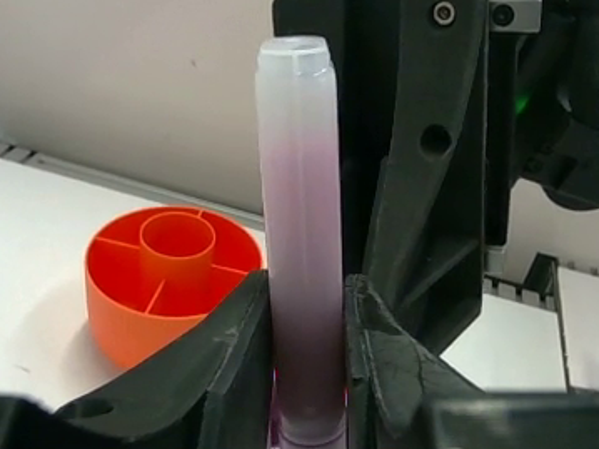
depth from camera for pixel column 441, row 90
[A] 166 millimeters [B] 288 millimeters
A
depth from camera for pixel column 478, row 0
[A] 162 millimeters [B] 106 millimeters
A
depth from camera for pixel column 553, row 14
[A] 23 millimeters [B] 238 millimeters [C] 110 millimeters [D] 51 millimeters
B
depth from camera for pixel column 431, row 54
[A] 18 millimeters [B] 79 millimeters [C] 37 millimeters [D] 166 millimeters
D
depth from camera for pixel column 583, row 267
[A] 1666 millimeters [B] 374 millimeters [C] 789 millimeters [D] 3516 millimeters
C
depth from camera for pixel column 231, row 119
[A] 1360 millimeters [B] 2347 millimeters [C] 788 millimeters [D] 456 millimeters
C
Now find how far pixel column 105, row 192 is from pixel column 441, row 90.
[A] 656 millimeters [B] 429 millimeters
A
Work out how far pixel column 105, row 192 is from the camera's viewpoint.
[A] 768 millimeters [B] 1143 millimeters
A
